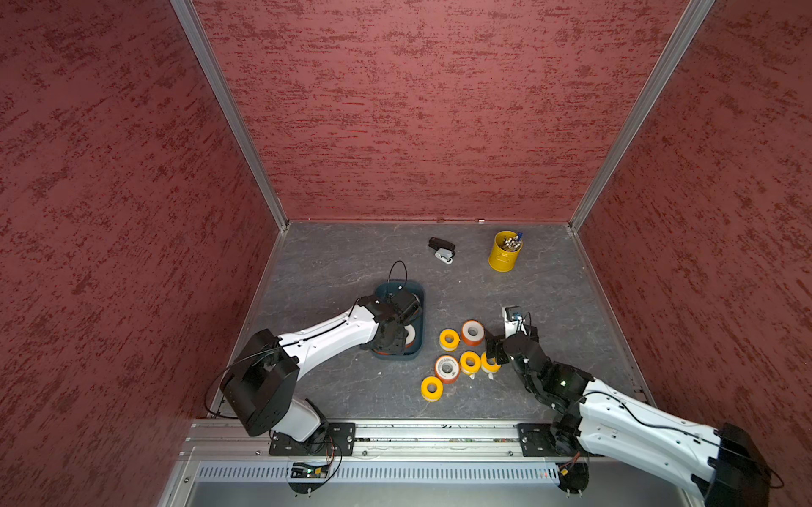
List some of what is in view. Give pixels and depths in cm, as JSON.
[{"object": "yellow pen cup", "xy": [507, 245], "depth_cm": 94.2}, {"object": "black white stapler", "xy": [444, 252], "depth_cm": 110.2}, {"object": "aluminium front rail", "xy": [386, 442], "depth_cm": 76.6}]
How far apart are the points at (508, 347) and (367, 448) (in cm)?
43.3
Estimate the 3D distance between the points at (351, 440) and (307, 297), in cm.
45.7
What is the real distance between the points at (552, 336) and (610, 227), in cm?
44.4
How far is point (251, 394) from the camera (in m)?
0.446
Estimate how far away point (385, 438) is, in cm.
76.8
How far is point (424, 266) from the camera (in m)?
1.097
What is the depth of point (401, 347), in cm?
76.1
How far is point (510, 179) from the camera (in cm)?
111.1
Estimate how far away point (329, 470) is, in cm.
71.8
